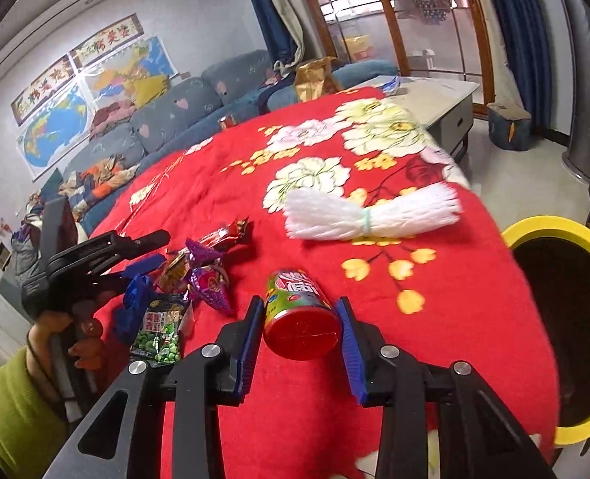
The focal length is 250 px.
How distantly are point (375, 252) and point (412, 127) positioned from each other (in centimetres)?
23.6

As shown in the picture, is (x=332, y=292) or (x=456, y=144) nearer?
(x=332, y=292)

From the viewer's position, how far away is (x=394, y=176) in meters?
0.239

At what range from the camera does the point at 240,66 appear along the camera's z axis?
7.565ft

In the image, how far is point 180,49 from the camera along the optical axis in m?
2.039

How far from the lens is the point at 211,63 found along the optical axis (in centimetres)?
235.1

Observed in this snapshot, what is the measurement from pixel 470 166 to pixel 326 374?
141.0cm

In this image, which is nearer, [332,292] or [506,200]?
[332,292]

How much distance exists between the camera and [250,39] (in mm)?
2468

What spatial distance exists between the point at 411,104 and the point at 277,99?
1.245m

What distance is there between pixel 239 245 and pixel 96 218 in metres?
1.856

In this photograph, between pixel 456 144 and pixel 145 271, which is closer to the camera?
pixel 145 271

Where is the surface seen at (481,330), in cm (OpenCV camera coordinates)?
(11.2, 5.5, 11.1)

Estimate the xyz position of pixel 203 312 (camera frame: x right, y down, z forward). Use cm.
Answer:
(-8.2, 6.5, 20.4)

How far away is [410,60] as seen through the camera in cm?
165.1

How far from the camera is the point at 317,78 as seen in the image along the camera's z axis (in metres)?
0.828

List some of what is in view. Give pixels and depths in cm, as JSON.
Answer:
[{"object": "glossy cylindrical candy tube", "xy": [300, 321], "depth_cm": 10.1}]

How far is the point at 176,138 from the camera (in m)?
1.891
